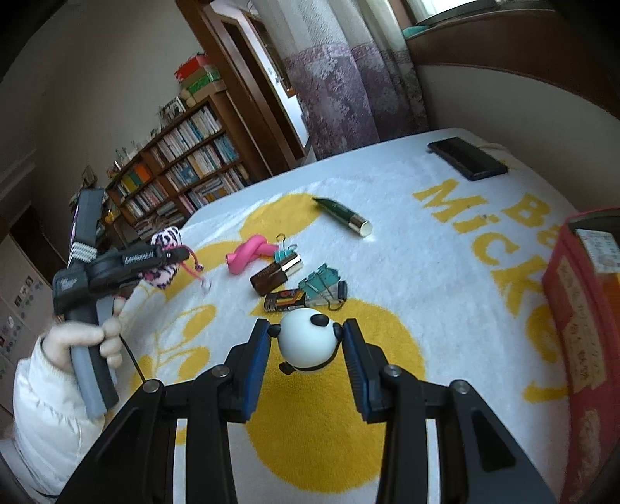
how far behind the spot at x=375, y=264, depth-wise, is the spot at x=310, y=62? (Unit: mm) Reply in plain English. The extra depth of the spot at x=310, y=62 over the spot at x=375, y=264 is 290 millimetres.
Depth of the spot at x=222, y=277 from the viewer? (Unit: mm) Reply in plain English. Along the camera's viewing axis, the spot at x=222, y=277 is 320 millimetres out.
Please report the distance between the lens and the spot at x=209, y=87. (Unit: mm) Reply in plain English. Seen from the camera, the spot at x=209, y=87 lies at a depth of 1137 millimetres.
